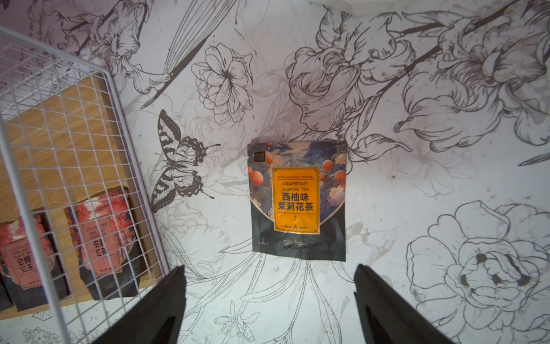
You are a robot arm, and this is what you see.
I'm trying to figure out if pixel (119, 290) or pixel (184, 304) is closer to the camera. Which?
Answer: Pixel (184, 304) sits closer.
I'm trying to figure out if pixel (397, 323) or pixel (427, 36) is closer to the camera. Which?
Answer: Pixel (397, 323) sits closer.
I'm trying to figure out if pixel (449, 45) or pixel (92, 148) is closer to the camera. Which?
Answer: Pixel (449, 45) sits closer.
